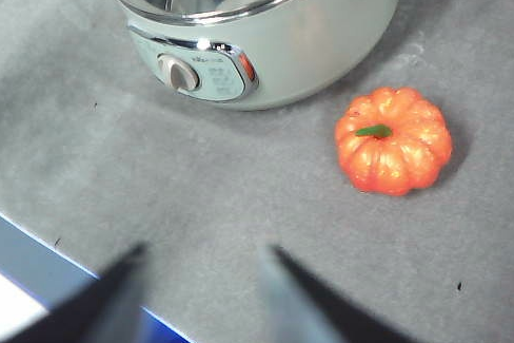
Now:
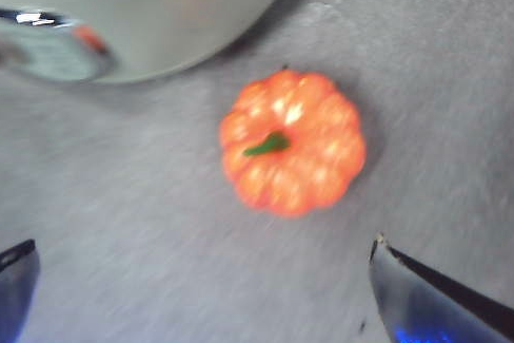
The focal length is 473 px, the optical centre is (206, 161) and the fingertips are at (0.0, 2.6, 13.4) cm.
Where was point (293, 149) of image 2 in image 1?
[394, 136]
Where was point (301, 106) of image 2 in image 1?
[398, 106]
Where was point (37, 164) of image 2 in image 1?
[188, 172]
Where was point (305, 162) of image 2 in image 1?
[404, 144]
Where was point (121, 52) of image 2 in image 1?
[262, 77]
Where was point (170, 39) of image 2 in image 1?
[297, 68]
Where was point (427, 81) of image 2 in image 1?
[498, 103]
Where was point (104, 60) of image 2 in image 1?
[250, 83]
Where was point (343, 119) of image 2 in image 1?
[432, 115]
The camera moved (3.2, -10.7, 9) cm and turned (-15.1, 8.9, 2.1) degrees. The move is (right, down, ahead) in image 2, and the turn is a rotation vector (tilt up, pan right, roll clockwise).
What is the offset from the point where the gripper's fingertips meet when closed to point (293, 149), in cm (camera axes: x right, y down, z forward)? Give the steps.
Same point in image 1: (394, 136)
Lens distortion: small
With the camera's turn undone = (394, 136) rotated by (15.1, -8.9, -2.1) degrees = (317, 5)
Parallax in y = 5 - 149 = -144 px
Pixels from centre = 5 - 161 = -156 px
Depth = (focal length * move down - pixels from centre * move ahead) / parallax = (473 * (-10.7) - (-156) * 9) / (-144) = (-5061.1 - (-1404)) / (-144) = -3657.1 / (-144) = 25.4 cm
Right of the camera = (x - centre x) * depth / focal length = (293 - 206) * 25.4 / 473 = 4.7 cm
Down from the camera = (y - centre y) * depth / focal length = (149 - 161) * 25.4 / 473 = -0.6 cm
From the fingertips = (right, down, depth) - fingertips = (4.7, -0.6, 25.4) - (0.0, 2.6, 13.4) = (4.7, -3.2, 12.0) cm
Would closing now pinch that exact spot? no
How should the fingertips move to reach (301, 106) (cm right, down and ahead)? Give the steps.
Same point in image 1: (398, 106)
Lens distortion: small
With the camera's turn undone = (398, 106) rotated by (15.1, -8.9, -2.1) degrees = (322, -27)
Parallax in y = -27 - 106 = -133 px
Pixels from centre = -27 - 161 = -188 px
Depth = (focal length * move down - pixels from centre * move ahead) / parallax = (473 * (-10.7) - (-188) * 9) / (-133) = (-5061.1 - (-1692)) / (-133) = -3369.1 / (-133) = 25.3 cm
Right of the camera = (x - centre x) * depth / focal length = (301 - 206) * 25.3 / 473 = 5.1 cm
Down from the camera = (y - centre y) * depth / focal length = (106 - 161) * 25.3 / 473 = -2.9 cm
From the fingertips = (right, down, depth) - fingertips = (5.1, -2.9, 25.3) - (0.0, 2.6, 13.4) = (5.1, -5.5, 11.9) cm
Would closing now pinch that exact spot? no
